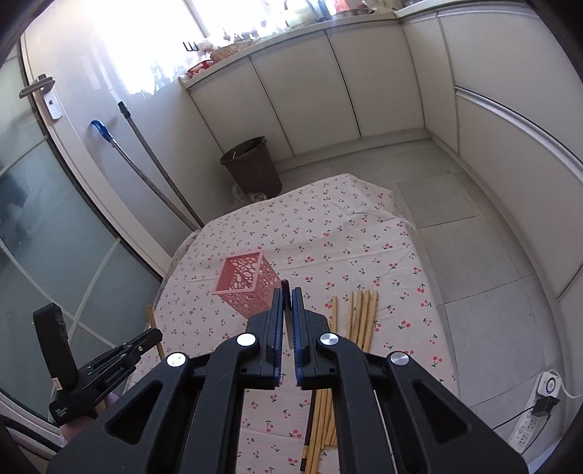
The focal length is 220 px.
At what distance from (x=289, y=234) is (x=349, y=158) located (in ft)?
2.97

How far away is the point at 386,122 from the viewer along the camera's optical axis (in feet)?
3.35

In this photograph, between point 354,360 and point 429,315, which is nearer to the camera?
point 354,360

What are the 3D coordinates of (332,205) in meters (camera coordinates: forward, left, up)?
(0.511, -0.105, 0.083)

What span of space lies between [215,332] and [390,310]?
1.026 feet

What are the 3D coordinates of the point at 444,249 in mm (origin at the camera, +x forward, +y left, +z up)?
(586, -498, -28)

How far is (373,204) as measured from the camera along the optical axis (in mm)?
467

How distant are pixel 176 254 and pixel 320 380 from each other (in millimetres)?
708

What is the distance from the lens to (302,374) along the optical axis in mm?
66

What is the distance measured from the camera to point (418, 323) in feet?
0.87

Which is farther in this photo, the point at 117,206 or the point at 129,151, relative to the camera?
the point at 129,151

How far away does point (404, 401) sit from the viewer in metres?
0.04

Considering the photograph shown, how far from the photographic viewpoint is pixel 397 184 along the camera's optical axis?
34.74 inches

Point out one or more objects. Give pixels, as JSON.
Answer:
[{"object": "power strip", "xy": [526, 430]}, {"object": "glass door", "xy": [44, 219]}, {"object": "dark chopstick", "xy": [286, 292]}]

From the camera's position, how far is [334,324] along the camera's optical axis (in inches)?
12.48

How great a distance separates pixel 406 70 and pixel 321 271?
1.14m

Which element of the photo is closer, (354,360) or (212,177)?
(354,360)

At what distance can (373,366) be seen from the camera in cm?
7.0
